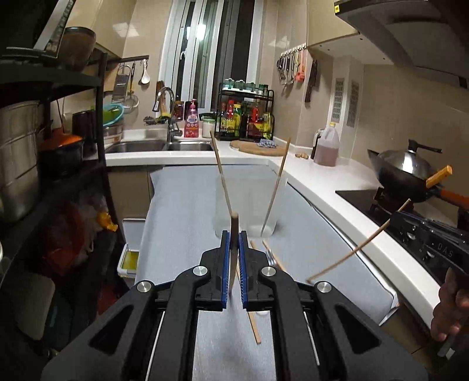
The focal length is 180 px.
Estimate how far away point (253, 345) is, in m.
0.183
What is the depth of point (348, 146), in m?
0.947
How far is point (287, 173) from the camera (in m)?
0.714
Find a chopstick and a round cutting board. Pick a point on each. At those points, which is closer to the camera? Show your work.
Chopstick: at (266, 222), depth: about 41.2 cm
Round cutting board: at (248, 147), depth: about 99.6 cm
Depths: 41.2 < 99.6
Closer to the camera: chopstick
